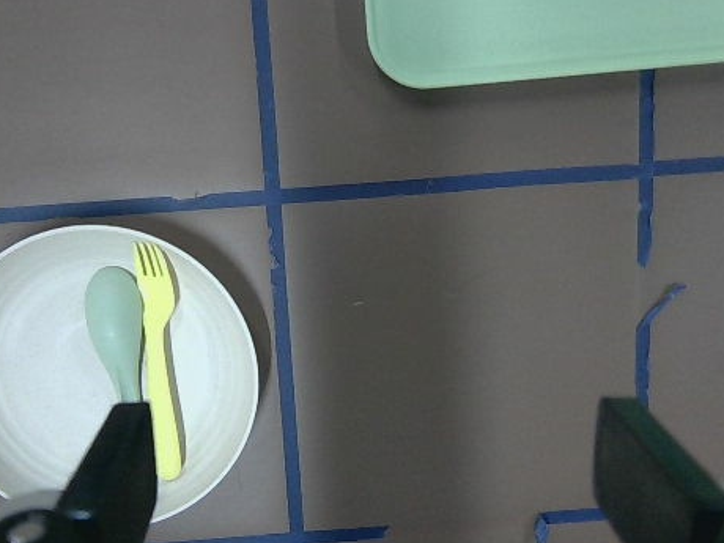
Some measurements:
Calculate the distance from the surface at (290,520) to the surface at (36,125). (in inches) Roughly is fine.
roughly 12 in
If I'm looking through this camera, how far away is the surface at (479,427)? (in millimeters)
Close to 509 mm.
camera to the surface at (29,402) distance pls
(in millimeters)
About 476 mm from the camera.
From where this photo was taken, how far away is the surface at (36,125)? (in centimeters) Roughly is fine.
44 cm from the camera.
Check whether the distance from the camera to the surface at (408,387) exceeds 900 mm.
No
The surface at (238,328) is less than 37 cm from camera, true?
No
